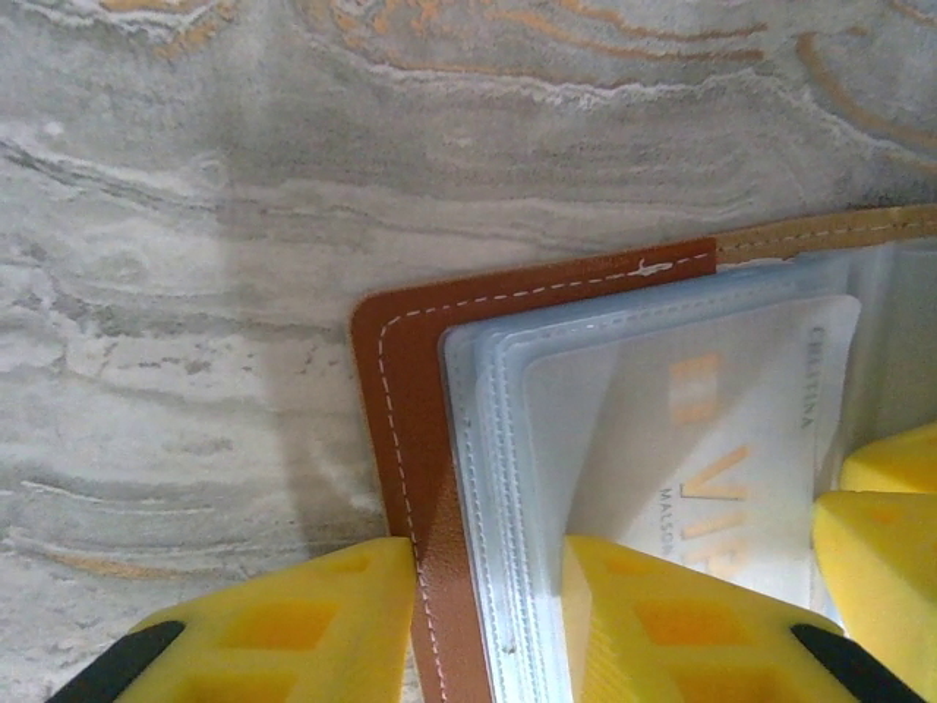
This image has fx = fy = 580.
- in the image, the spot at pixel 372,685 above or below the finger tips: below
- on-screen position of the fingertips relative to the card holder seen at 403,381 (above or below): below
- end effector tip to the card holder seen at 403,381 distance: 1.3 inches
